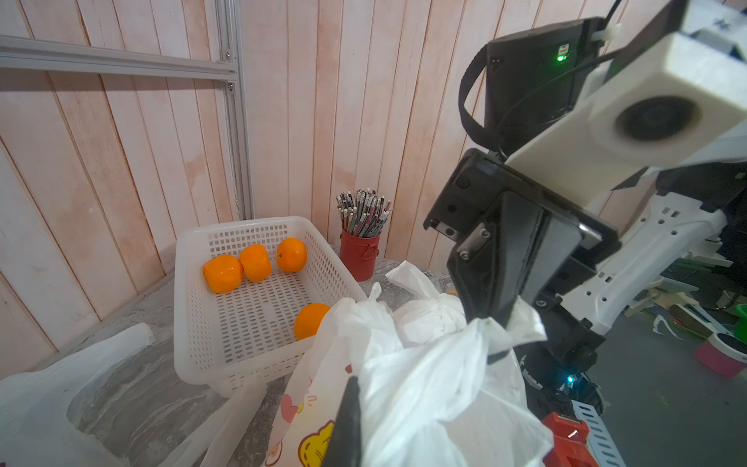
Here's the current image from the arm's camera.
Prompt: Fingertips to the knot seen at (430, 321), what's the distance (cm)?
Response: Around 23.8 cm to the knot seen at (430, 321).

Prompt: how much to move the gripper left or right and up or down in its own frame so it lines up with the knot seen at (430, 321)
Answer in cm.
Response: Move 7.7 cm to the right and 13.8 cm down.

